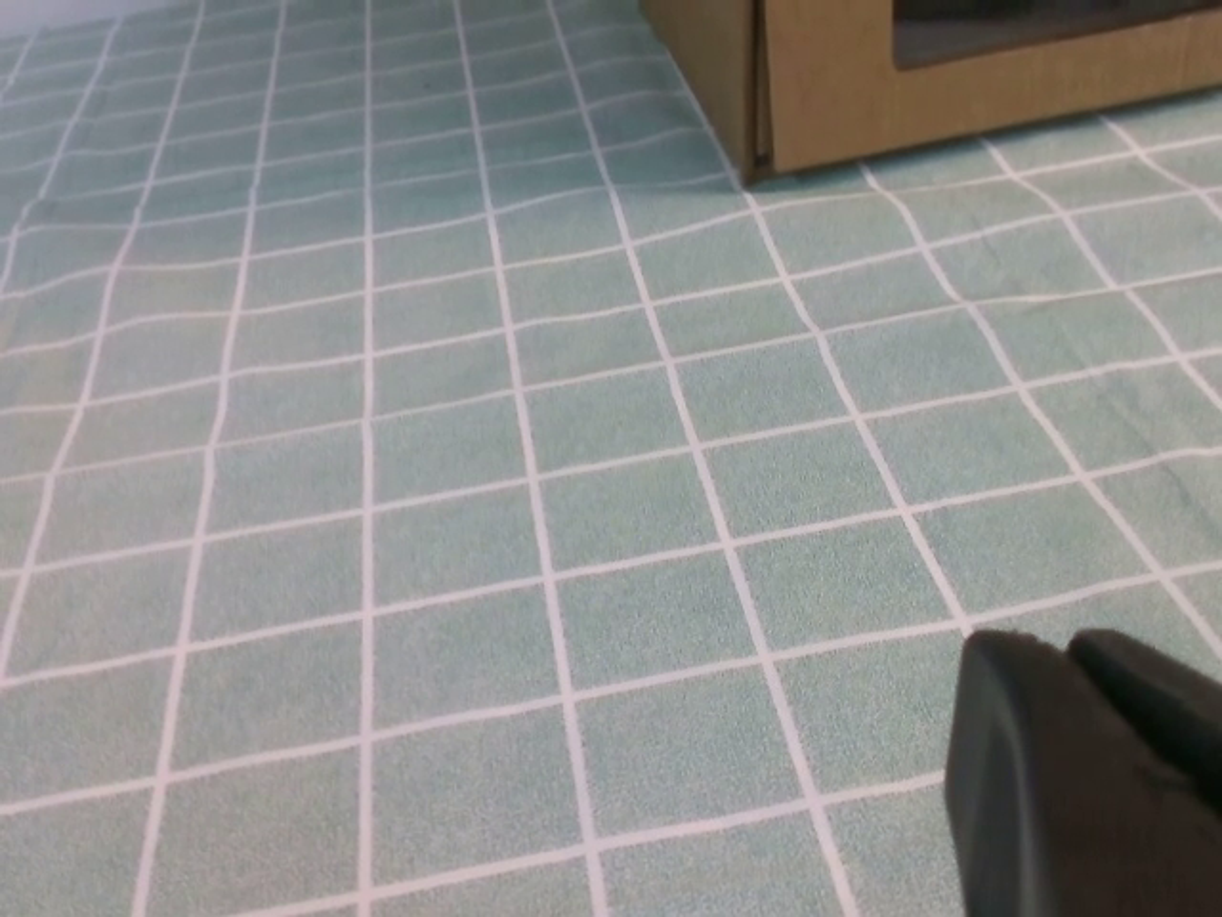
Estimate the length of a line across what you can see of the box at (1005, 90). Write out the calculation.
True span ≈ 18.7 cm
Edges: (694, 90), (1188, 90)
Apparent span = 1188 - 694 = 494 px
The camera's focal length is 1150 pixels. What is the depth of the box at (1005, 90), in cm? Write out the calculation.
Distance = focal length · true span / apparent span = 1150 · 18.7 / 494 = 43.5 cm
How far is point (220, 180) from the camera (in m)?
0.49
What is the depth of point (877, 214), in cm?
41.1
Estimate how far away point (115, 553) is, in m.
0.33
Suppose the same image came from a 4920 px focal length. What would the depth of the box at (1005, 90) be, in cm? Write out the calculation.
Distance = focal length · true span / apparent span = 4920 · 18.7 / 494 = 186.2 cm
